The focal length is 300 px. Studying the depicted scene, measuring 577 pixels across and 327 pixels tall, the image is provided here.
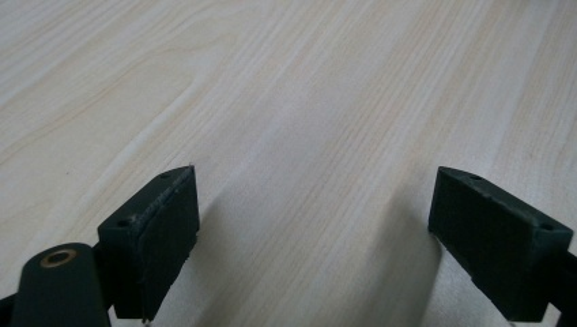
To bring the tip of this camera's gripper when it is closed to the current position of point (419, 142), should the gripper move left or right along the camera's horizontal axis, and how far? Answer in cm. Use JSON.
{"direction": "right", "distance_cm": 4.2}

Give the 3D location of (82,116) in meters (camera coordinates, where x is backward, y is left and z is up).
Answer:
(-0.124, 0.087, 0.020)

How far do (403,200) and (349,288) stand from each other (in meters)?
0.037

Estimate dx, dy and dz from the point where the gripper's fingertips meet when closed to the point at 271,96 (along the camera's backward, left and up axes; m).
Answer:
(-0.015, 0.017, 0.036)

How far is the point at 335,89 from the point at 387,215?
2.28 inches

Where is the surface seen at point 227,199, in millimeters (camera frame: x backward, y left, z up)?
(-108, 22, -13)

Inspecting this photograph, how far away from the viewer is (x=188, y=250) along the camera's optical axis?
85 mm

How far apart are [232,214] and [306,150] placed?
0.123 feet

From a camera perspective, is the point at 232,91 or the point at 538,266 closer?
the point at 538,266

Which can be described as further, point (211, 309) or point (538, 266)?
point (211, 309)

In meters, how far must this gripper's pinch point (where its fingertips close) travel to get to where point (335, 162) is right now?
0.010

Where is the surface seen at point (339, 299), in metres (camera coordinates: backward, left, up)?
(-0.094, -0.017, -0.044)

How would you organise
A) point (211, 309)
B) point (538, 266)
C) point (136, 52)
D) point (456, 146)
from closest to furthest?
1. point (538, 266)
2. point (211, 309)
3. point (456, 146)
4. point (136, 52)

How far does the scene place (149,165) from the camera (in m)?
0.114

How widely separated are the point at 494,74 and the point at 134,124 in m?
0.159

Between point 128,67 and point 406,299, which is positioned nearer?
point 406,299

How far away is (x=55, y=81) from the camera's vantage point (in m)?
0.133

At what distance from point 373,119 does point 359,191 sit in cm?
3.3

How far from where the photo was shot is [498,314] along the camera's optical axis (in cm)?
9.1

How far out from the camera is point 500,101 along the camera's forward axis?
4.90 inches

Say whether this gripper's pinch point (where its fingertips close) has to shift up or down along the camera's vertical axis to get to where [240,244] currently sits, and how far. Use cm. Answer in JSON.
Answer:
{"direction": "down", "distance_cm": 2.1}

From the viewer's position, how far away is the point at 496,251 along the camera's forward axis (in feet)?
0.221

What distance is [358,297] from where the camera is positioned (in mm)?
94

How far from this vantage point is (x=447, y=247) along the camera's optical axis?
0.298 ft

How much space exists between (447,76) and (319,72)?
57 mm

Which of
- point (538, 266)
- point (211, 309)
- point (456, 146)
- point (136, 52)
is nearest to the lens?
point (538, 266)

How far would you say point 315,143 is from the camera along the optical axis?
0.117m
